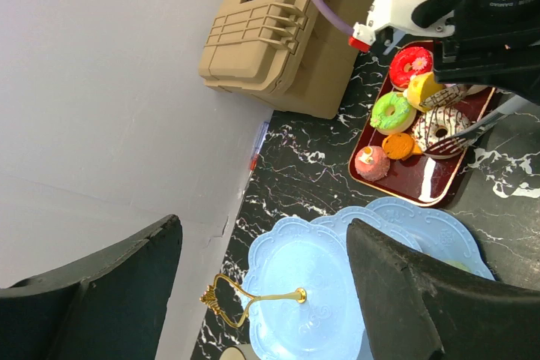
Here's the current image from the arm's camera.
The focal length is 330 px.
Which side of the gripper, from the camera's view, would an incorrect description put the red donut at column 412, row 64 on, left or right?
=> left
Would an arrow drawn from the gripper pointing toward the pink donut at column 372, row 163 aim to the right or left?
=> right
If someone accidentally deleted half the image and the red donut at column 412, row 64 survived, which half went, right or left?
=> left
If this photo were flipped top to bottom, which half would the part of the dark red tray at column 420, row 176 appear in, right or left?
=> right
